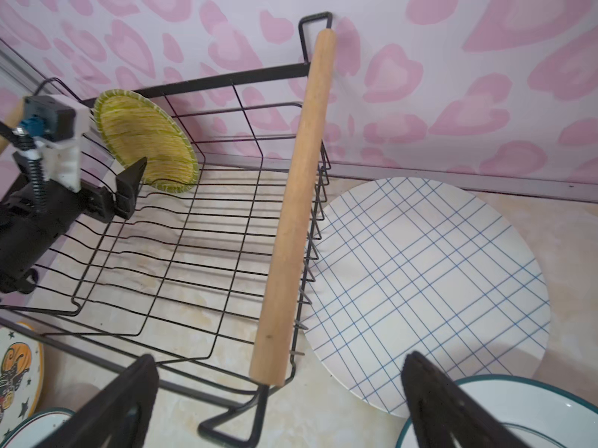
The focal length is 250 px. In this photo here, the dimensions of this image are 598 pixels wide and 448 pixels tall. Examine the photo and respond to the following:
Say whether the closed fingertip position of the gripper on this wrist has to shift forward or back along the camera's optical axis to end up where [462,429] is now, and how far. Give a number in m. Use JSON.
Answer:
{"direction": "back", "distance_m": 0.030}

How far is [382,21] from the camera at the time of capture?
237 millimetres

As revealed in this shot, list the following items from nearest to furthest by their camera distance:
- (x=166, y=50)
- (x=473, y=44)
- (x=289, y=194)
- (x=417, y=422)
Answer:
(x=417, y=422), (x=289, y=194), (x=473, y=44), (x=166, y=50)

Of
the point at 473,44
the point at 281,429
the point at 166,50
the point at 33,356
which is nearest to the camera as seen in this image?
the point at 473,44

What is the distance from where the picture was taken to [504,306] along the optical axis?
0.271 metres

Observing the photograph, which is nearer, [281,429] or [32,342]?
[281,429]

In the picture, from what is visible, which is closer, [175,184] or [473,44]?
[473,44]

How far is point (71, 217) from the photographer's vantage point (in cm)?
27.2

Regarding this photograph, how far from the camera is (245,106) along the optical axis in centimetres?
37.0

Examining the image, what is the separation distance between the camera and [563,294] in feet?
0.887

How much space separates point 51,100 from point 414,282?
0.412m

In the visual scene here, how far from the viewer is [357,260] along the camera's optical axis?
32.3 cm

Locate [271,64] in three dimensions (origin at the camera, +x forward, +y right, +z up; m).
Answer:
(0.302, -0.034, 0.180)

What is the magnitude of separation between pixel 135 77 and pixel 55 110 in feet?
0.727

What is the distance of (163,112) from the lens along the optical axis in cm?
34.6

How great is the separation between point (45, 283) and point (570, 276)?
2.578ft

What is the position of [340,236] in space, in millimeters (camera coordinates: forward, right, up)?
(340, 53, -16)

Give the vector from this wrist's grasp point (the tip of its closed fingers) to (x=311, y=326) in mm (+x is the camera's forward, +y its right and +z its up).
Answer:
(207, 23, -63)

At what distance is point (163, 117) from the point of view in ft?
1.153

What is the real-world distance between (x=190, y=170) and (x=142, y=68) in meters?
0.155

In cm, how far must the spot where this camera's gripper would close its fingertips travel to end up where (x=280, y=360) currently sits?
3.2

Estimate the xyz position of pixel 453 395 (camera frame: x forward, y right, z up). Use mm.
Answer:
(71, 41, -43)

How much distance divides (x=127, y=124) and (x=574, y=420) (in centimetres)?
60.1

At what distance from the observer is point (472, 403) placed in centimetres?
6.8

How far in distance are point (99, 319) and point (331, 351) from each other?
0.377m

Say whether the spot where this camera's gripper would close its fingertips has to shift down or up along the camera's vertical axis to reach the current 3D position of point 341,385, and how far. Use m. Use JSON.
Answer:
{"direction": "down", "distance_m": 0.114}

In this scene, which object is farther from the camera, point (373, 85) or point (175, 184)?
point (175, 184)
